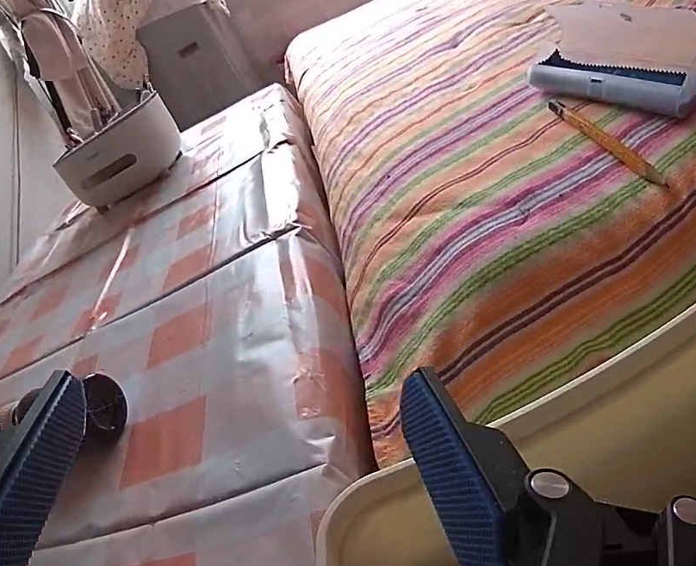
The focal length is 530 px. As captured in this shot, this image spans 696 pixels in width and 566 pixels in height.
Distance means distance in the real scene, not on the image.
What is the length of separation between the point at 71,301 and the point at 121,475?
0.340 meters

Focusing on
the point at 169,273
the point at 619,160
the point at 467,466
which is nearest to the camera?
the point at 467,466

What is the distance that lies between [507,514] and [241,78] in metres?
2.207

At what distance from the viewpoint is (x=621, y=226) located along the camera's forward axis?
26.0 cm

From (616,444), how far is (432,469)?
0.139 m

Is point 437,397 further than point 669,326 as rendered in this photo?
No

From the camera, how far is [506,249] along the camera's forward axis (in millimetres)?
280

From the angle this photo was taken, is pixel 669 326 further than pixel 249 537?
No

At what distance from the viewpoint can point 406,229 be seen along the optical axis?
36.0 cm

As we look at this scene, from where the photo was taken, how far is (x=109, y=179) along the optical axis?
767mm

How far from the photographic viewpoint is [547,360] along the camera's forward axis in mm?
250

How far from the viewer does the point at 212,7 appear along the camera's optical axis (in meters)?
1.918

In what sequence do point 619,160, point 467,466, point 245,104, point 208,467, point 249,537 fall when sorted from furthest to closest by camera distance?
point 245,104, point 619,160, point 208,467, point 249,537, point 467,466

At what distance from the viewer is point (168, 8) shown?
179.7cm

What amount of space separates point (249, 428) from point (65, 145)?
1610mm

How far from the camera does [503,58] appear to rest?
0.501 meters

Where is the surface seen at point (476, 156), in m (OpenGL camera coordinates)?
(0.097, 0.090, -0.374)

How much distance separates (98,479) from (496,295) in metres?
0.249

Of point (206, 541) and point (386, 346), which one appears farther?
point (386, 346)

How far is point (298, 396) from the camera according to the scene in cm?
27.1

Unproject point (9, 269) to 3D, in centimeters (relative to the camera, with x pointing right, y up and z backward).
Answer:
(-78.3, 2.3, -105.9)

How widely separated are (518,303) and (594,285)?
0.042m

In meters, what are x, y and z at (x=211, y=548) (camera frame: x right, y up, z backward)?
(-0.055, -0.119, -0.210)
